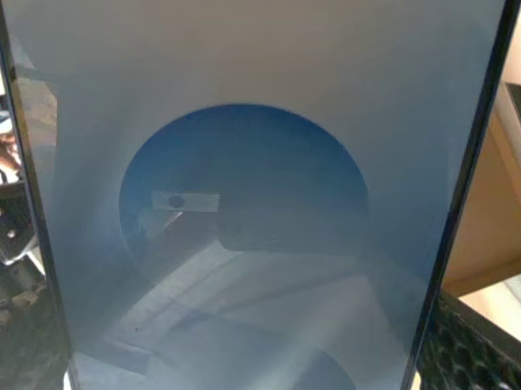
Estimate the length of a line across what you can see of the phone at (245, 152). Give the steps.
True size ≈ 7.2 cm
Edges: (22, 152), (476, 152)
Apparent size = 476 - 22 = 454 px
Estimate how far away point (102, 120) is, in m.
0.068
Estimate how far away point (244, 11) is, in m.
0.060
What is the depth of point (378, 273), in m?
0.078
